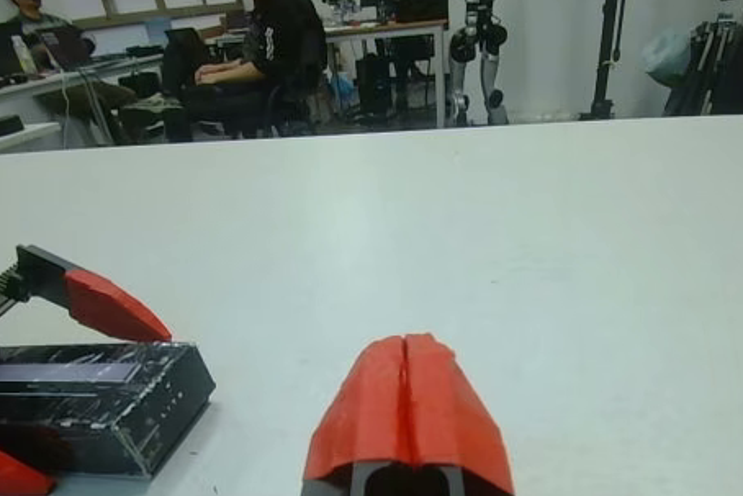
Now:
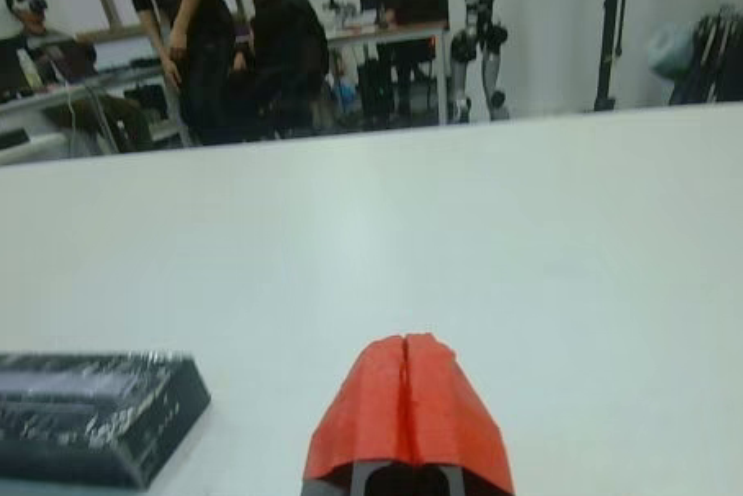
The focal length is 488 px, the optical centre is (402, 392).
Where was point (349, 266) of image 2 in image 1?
[350, 263]
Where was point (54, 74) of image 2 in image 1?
[49, 60]
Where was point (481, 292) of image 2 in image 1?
[482, 292]
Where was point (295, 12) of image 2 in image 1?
[294, 5]
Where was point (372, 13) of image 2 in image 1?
[371, 9]
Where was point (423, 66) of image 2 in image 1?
[421, 63]
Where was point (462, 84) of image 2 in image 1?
[460, 82]
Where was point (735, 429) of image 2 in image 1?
[728, 432]
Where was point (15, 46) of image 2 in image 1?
[10, 31]
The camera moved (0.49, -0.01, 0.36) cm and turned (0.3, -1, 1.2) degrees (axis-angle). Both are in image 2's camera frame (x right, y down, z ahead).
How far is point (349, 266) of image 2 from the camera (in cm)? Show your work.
Match in image 1: (350, 263)
Lens distortion: small
Without the rotation = (350, 263) rotated by (-0.3, 1, -1.2) degrees = (356, 267)
Parallax in x = 356 - 349 = 7 px, too small to triangulate
Depth ≈ 33.0 cm
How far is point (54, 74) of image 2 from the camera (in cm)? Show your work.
Match in image 1: (49, 60)
Lens distortion: small
Without the rotation = (49, 60) rotated by (-0.3, 1, -1.2) degrees = (56, 75)
Parallax in x = 56 - 54 = 2 px, too small to triangulate
Depth ≈ 240.7 cm
